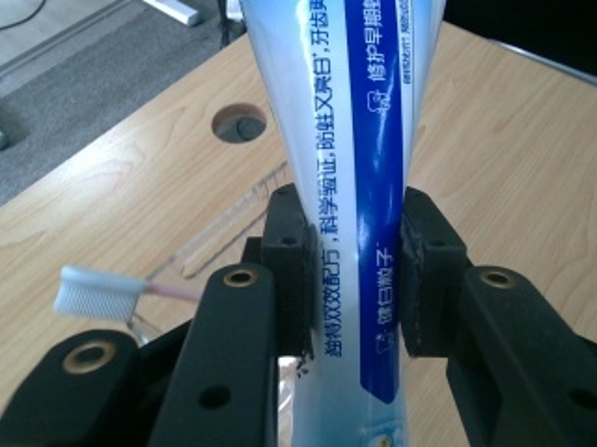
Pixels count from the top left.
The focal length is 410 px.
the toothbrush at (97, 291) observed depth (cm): 14.4
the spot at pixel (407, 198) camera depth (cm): 10.1
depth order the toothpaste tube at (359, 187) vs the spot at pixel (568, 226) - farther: spot at pixel (568, 226)
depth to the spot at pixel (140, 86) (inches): 50.4
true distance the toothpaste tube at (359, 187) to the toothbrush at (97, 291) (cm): 10.5
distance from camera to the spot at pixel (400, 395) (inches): 3.8
